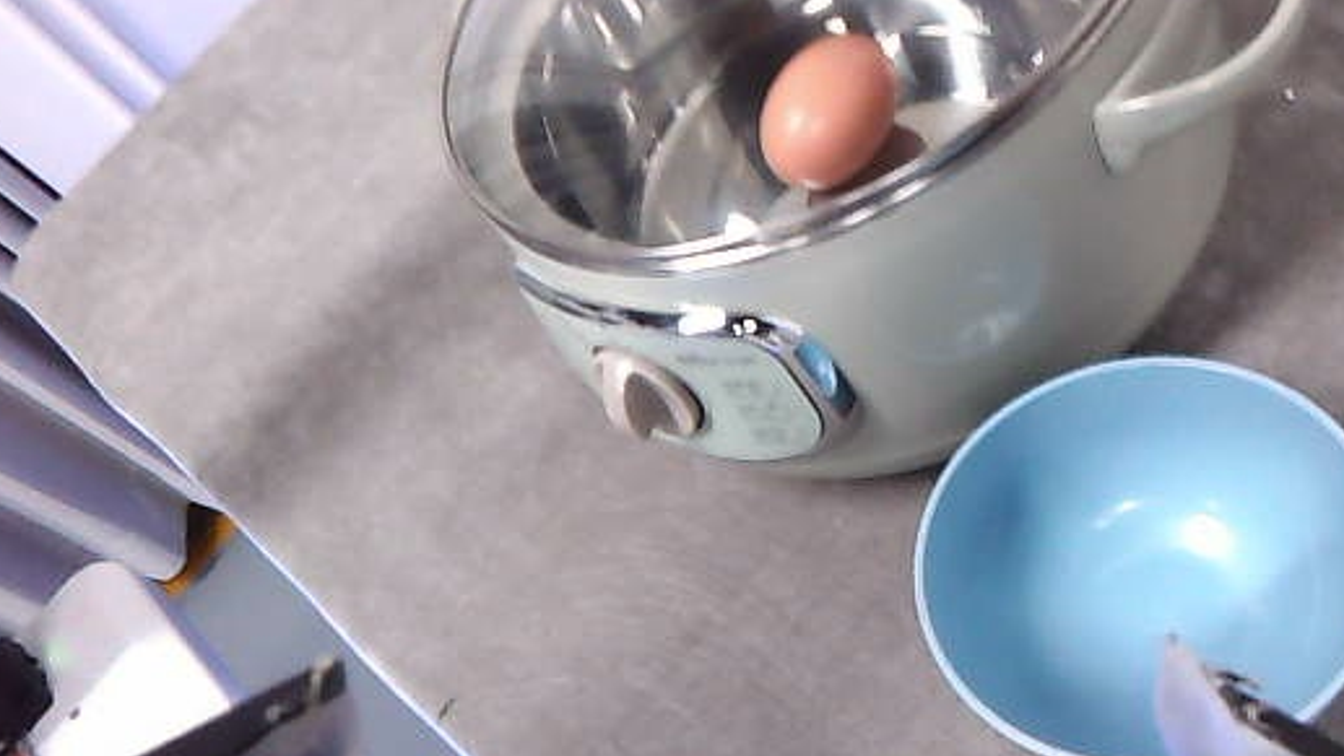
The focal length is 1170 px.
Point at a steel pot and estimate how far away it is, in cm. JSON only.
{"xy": [744, 320], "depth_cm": 32.9}
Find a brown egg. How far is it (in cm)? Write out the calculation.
Location: (827, 113)
Edge pixels: (762, 111), (892, 111)
Apparent size = 892 - 762 = 130 px
Physical size: about 4.5 cm
Depth = focal length * physical size / apparent size = 1170 * 4.5 / 130 = 40.5 cm
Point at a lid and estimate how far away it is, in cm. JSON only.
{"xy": [612, 68], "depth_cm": 45.2}
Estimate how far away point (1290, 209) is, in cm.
41.1
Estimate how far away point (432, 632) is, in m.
0.470
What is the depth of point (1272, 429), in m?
0.325
